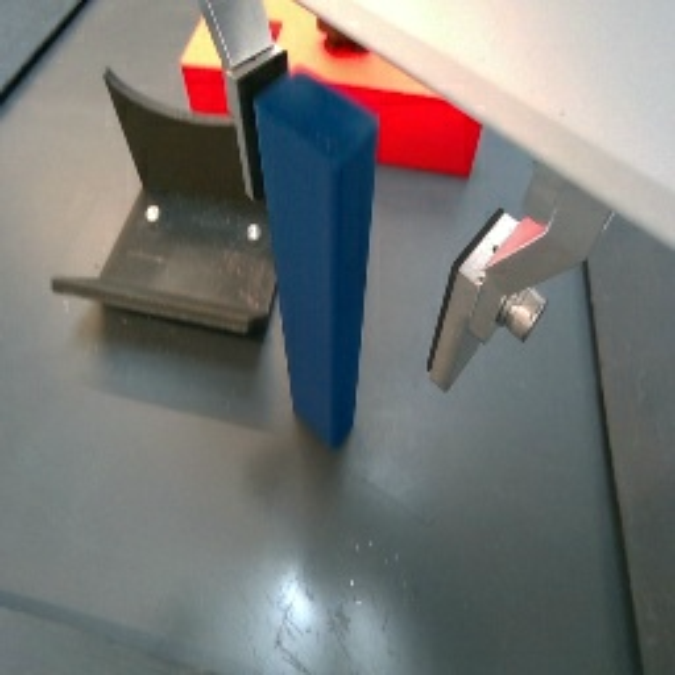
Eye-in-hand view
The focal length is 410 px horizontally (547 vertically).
Question: checking depth order, point (473, 518) or point (460, 170) nearer the camera?
Answer: point (473, 518)

Question: Can you tell how far point (309, 446) is from the camera in inches?
Answer: roughly 9.2 inches

Question: Report the point-to-point distance between point (613, 301) and point (135, 602). I need it in inches.
Answer: roughly 11.9 inches

Question: What's the distance to point (135, 602) from the camera position in inches?
Answer: roughly 7.9 inches

